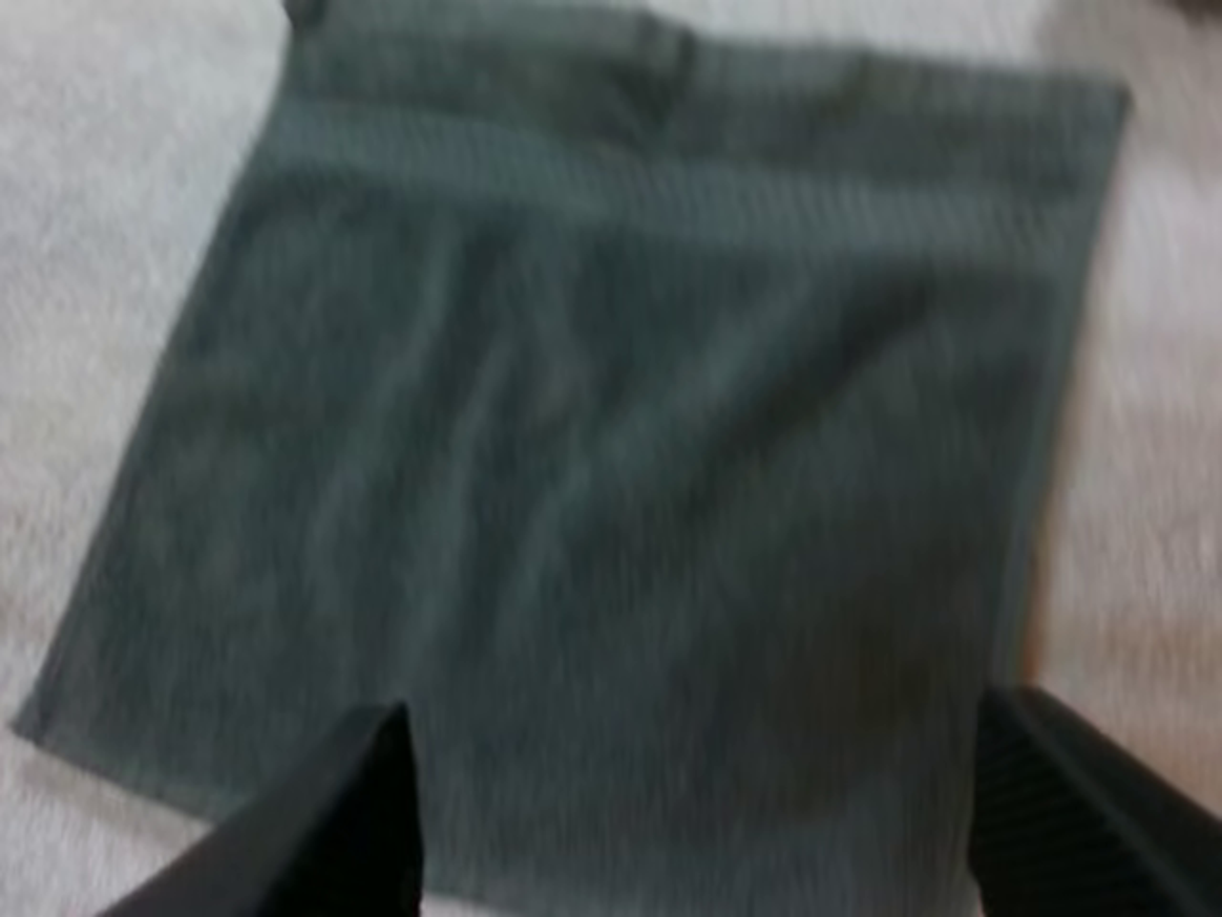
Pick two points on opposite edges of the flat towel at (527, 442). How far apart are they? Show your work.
Actual size ≈ 28.2 cm
Edges: (159, 369), (1026, 541)
Size in the image = √((1026 − 159)² + (541 − 369)²) = 884 px
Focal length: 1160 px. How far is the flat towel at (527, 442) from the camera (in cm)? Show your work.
Distance from the camera = focal length × actual size / size in the image = 1160 × 28.2 / 884 = 37.0 cm
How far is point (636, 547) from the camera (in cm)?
34.2
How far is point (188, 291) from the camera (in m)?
0.400
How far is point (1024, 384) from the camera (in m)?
0.334
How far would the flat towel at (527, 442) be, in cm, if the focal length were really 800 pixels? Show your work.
Distance from the camera = focal length × actual size / size in the image = 800 × 28.2 / 884 = 25.5 cm
